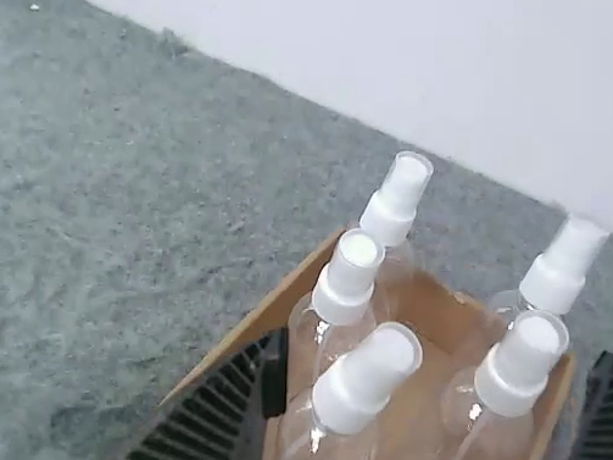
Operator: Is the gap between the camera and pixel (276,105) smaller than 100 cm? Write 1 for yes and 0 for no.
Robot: 1
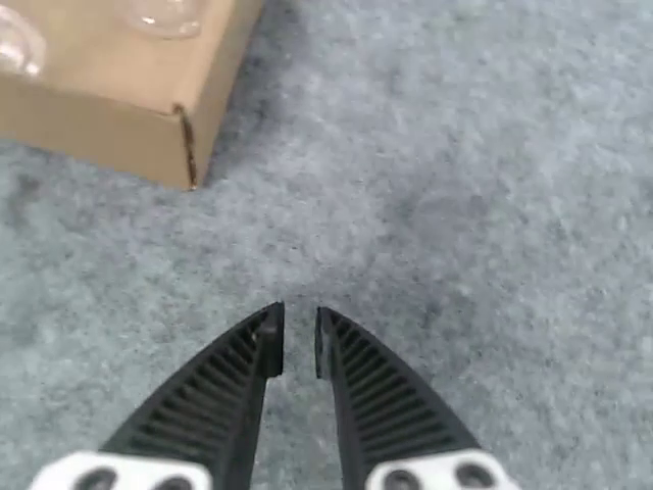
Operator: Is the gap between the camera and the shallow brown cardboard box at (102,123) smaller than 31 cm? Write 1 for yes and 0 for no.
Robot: 1
